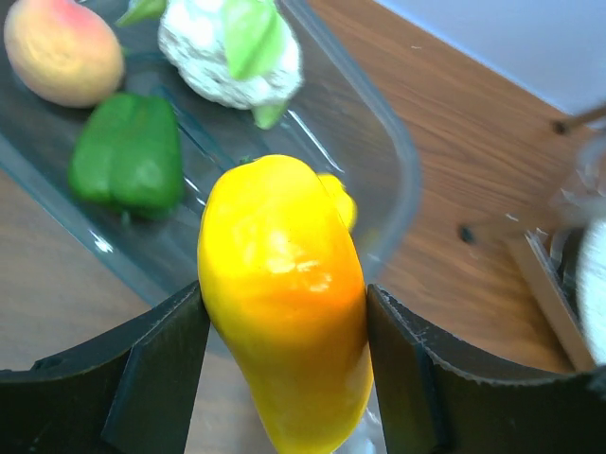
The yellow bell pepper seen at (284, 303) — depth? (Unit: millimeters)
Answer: 117 millimeters
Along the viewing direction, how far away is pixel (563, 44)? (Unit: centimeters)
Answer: 45.2 centimeters
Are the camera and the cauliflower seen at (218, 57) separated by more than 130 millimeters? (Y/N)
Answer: Y
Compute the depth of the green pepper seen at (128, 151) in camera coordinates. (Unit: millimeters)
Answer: 239 millimeters
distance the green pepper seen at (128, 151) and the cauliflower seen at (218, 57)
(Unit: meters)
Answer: 0.091 meters
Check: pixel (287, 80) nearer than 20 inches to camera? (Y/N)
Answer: Y
